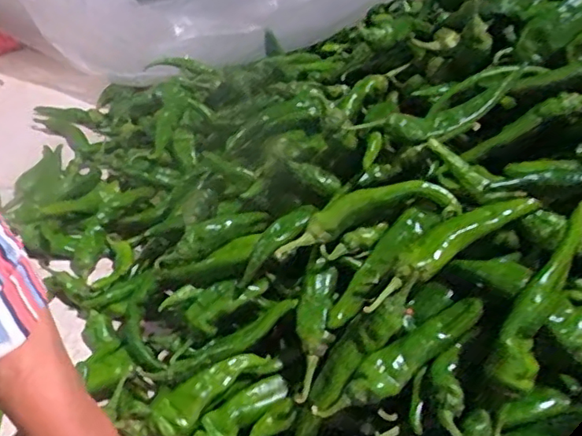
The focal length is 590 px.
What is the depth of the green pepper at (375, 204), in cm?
46.0
